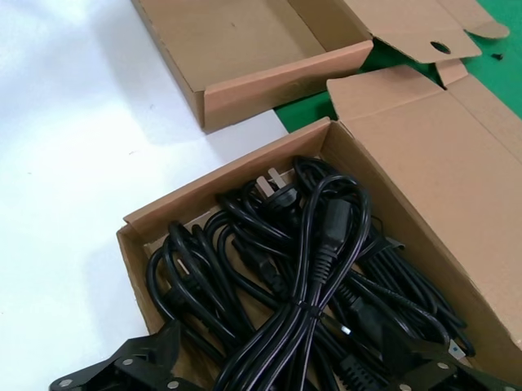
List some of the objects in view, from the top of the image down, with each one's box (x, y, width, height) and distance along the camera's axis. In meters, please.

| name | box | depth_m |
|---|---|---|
| brown cardboard box | [133, 0, 374, 130] | 0.341 |
| brown cardboard box | [117, 61, 405, 323] | 0.268 |
| black power cable | [146, 157, 328, 234] | 0.245 |

